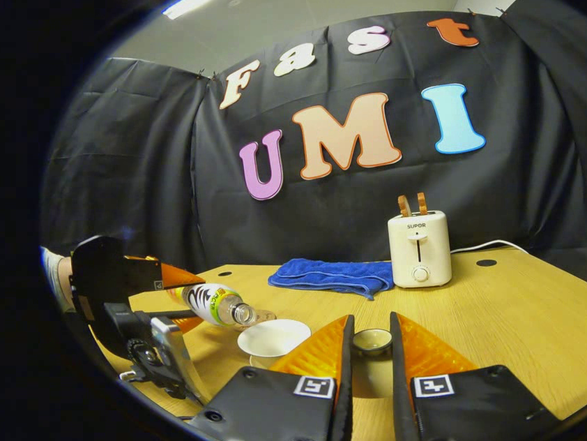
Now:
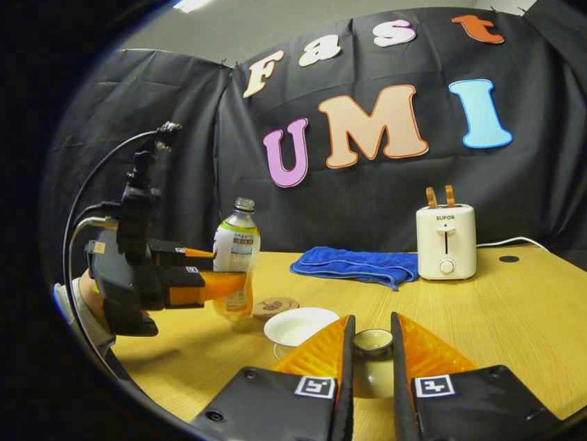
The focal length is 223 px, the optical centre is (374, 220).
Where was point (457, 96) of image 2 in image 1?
[430, 102]
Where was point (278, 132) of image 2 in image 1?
[253, 145]
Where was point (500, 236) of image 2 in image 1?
[477, 240]
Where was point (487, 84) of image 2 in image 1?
[460, 88]
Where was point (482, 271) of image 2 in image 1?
[458, 277]
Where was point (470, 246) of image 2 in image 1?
[444, 253]
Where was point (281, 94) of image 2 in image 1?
[257, 105]
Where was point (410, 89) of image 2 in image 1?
[383, 97]
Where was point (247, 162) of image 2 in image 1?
[224, 175]
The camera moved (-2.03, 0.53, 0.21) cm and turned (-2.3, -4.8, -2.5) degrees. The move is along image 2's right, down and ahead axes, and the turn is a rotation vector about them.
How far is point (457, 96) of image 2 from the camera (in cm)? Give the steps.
Same point in image 1: (430, 102)
Lens distortion: too large to triangulate
Depth: about 64.0 cm
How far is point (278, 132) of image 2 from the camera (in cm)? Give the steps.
Same point in image 1: (253, 145)
Lens distortion: too large to triangulate
Depth: about 90.0 cm
